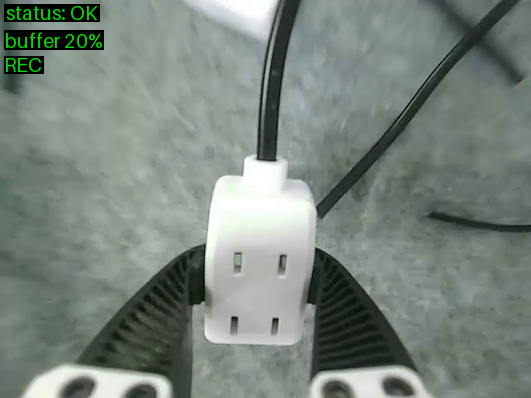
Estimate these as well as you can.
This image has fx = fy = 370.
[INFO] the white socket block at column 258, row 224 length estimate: 5.9 cm.
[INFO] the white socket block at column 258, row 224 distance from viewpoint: 11.0 cm.
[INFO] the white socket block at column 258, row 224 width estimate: 3.3 cm.
